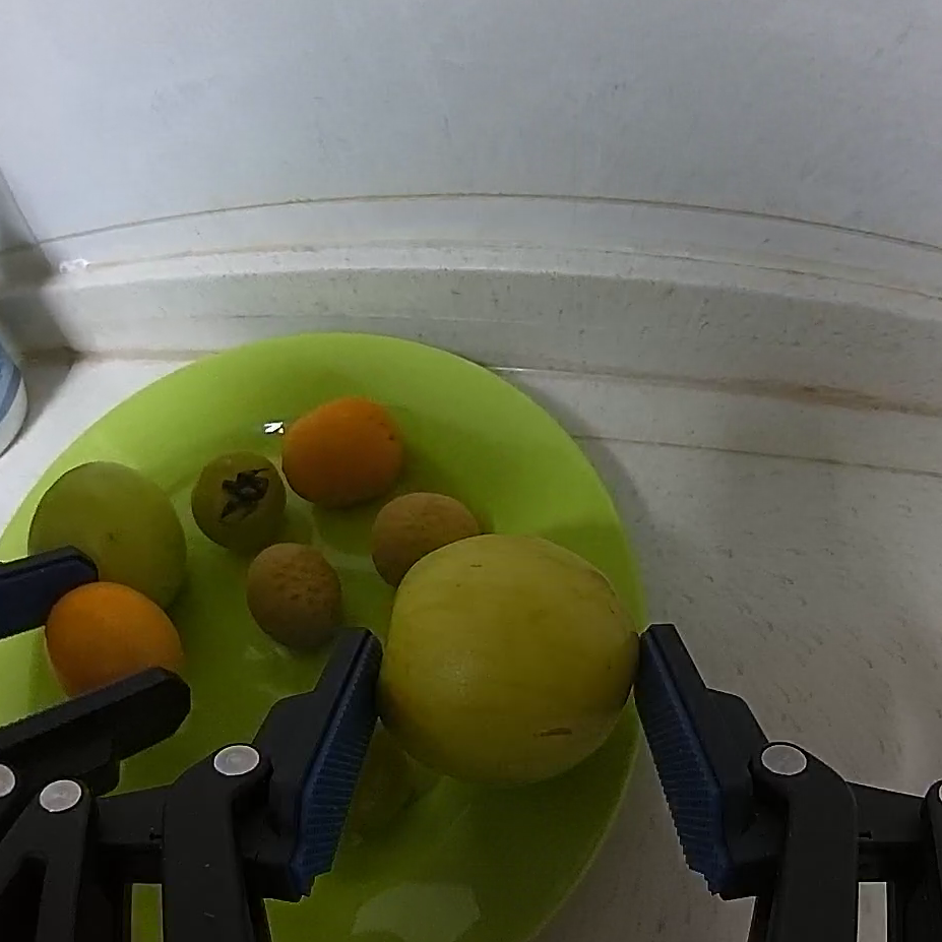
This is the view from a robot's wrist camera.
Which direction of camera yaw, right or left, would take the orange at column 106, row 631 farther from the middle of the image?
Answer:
right
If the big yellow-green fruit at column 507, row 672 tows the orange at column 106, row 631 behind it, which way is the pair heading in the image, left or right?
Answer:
right
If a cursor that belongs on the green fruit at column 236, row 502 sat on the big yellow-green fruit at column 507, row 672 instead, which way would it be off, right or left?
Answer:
right
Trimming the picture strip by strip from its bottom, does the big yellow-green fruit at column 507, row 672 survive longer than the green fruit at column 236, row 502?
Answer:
no
